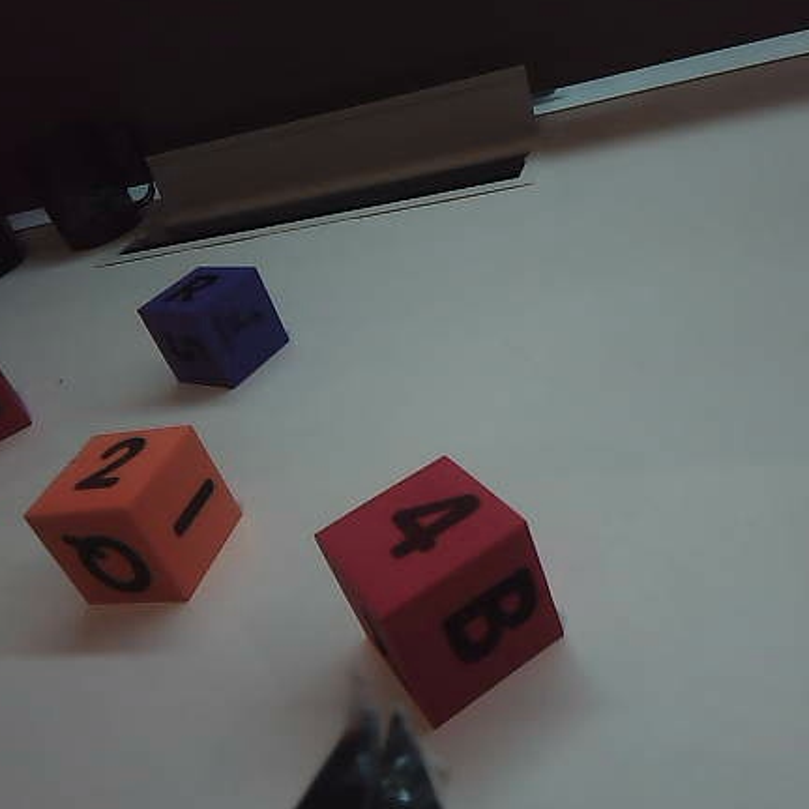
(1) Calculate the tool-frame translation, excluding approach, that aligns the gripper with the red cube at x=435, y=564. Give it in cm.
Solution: 0.1cm to the left and 8.4cm down
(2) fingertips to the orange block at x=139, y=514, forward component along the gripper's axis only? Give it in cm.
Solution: 18.7cm
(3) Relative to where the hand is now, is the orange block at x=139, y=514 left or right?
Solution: Left
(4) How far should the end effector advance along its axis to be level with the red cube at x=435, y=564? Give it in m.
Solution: 0.120m
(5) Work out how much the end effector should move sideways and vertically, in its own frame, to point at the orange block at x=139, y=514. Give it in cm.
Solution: 11.5cm to the left and 12.1cm down
